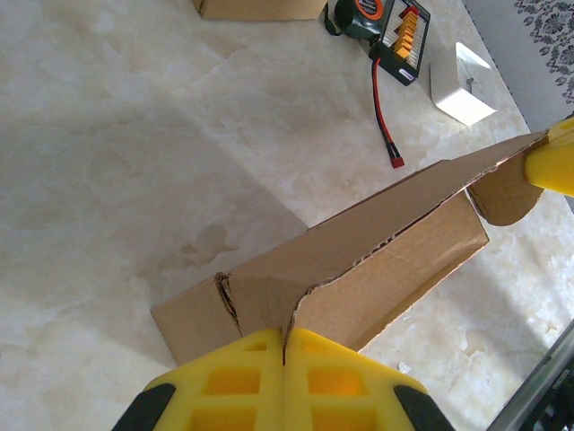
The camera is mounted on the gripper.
Depth check: is the surface at (30,68) in front of the white block at pixel (461,72) from the camera's point of view? -> yes
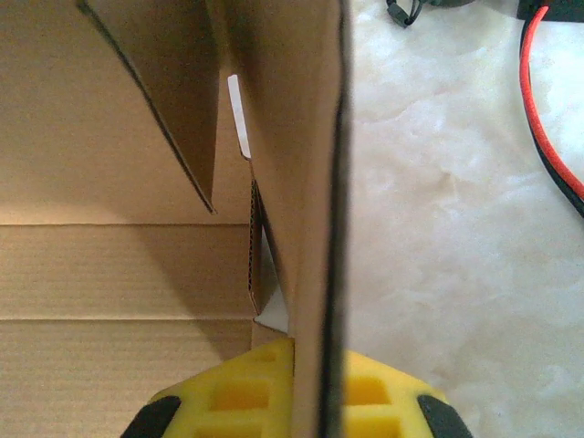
Depth check: is the surface at (242,389) in front of the surface at (479,278) from the camera's point of view? -> yes
